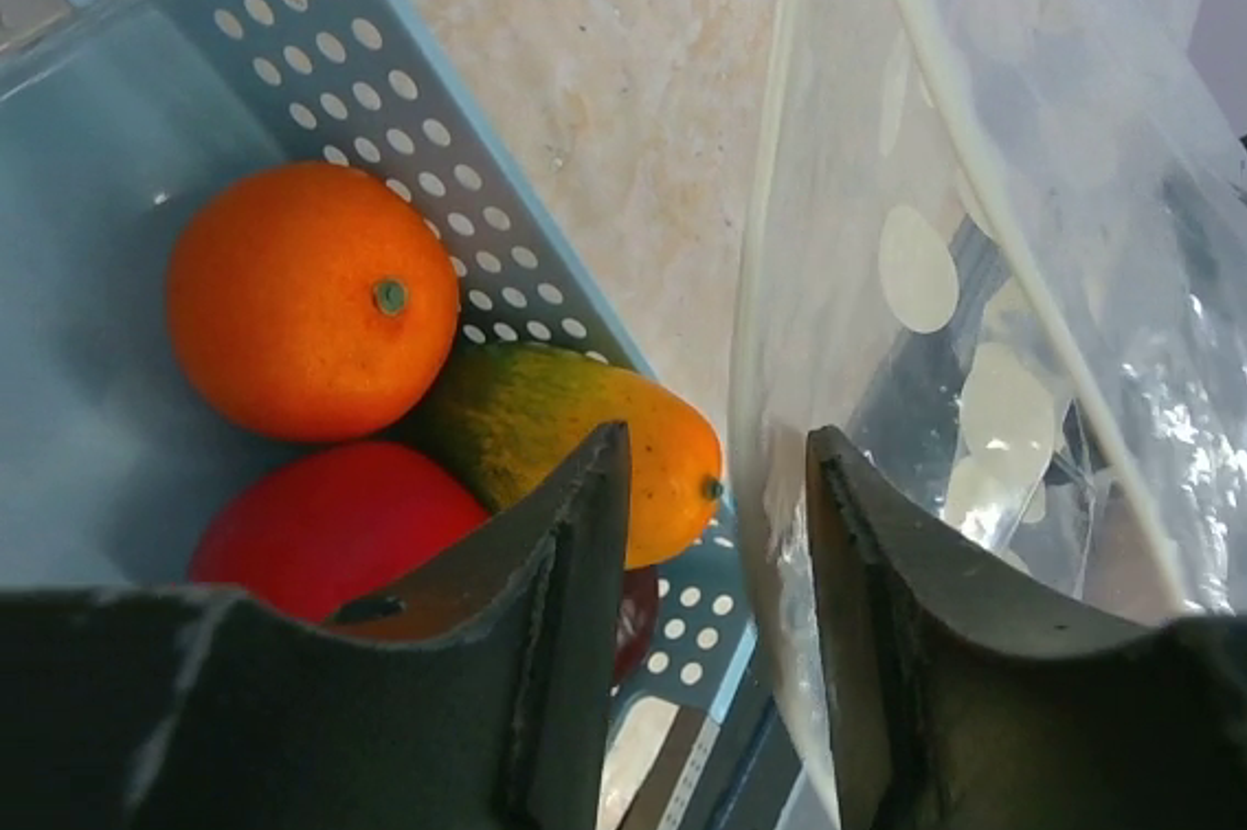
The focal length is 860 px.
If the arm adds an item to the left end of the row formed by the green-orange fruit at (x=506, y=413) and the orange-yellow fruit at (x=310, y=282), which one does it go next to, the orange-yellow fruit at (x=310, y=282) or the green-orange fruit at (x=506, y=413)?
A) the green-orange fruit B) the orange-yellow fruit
B) the orange-yellow fruit

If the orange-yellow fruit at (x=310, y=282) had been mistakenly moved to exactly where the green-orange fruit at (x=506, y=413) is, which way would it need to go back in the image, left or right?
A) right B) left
B) left

